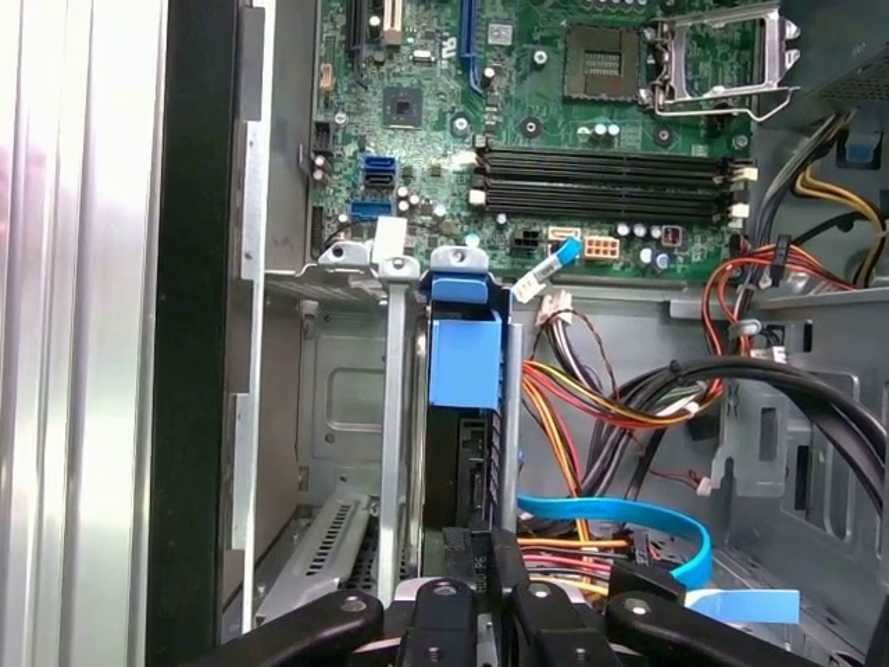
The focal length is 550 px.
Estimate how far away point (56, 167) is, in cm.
31.8
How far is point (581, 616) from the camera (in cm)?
10.1
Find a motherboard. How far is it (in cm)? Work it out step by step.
Position in the image: (495, 124)
Edge pixels: (313, 140), (749, 140)
Size in the image = 749 - 313 = 436 px
Actual size ≈ 24.5 cm
Depth = focal length · actual size / size in the image = 550 · 24.5 / 436 = 30.9 cm
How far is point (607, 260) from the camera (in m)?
0.309
